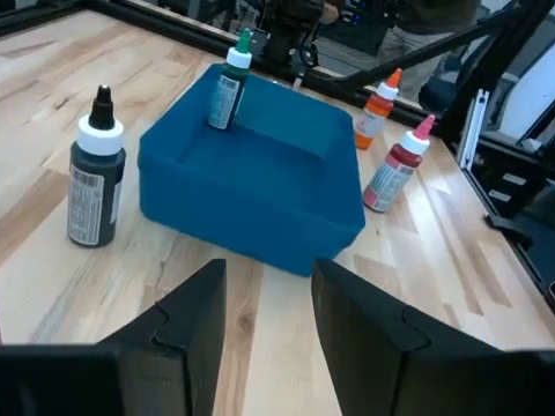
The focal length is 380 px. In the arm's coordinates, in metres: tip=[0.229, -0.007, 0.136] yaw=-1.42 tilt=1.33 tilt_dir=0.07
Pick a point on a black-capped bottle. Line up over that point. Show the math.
Black-capped bottle: at (95, 170)
Spot straight below the gripper: below the picture
Error right in the picture ≈ -0.085 m
Error up in the picture ≈ 0.130 m
Picture right, in the arm's axes = (cos(yaw), sin(yaw)) = (cos(-1.42), sin(-1.42)) = (0.150, -0.989)
Picture up, in the arm's axes = (-sin(yaw), cos(yaw)) = (0.989, 0.150)
Move = error right × picture right + error up × picture up = -0.085 × (0.150, -0.989) + 0.130 × (0.989, 0.150) = (0.116, 0.104) m
New position = tip + move = (0.229, -0.007) + (0.116, 0.104) = (0.345, 0.097) m
Distance to move = √(0.116² + 0.104²) = 0.156 m
Lined up before the move (within 0.02 m)? 0.156 ≥ 0.02, so no
